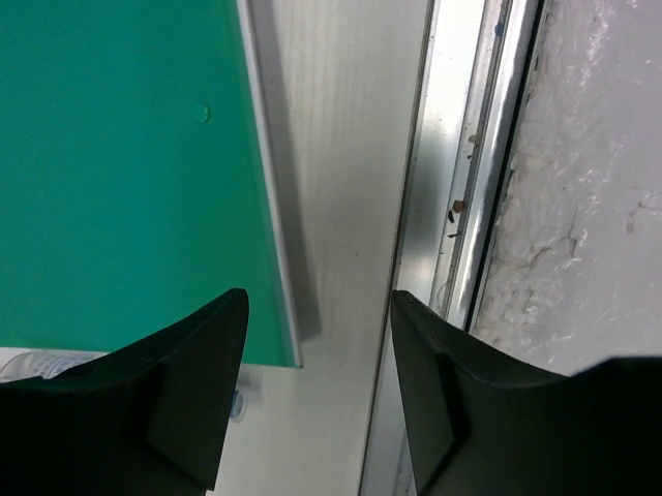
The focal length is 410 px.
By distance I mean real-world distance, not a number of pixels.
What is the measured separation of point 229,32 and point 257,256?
0.287 ft

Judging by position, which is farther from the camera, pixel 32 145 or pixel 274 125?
pixel 32 145

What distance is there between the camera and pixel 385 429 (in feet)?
0.684

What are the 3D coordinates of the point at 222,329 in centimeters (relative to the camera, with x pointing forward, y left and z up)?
(11.7, 3.2, -2.2)

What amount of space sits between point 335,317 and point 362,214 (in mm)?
52

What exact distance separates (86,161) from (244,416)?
0.496 ft

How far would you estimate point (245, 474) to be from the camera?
0.784 feet

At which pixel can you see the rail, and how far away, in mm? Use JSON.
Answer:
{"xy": [465, 207], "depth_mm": 161}

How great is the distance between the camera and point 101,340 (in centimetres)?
21.8

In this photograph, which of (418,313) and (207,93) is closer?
(418,313)

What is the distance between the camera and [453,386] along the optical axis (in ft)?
0.234

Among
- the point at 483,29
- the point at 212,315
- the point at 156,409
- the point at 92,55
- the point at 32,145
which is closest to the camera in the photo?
the point at 156,409

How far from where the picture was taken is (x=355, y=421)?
210 millimetres

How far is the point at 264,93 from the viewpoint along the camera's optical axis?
0.158 metres

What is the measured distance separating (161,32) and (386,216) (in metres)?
0.112

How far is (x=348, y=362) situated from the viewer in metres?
0.197

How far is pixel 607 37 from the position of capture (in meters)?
0.130

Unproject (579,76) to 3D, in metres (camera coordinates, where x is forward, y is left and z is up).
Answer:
(0.135, -0.083, 0.060)
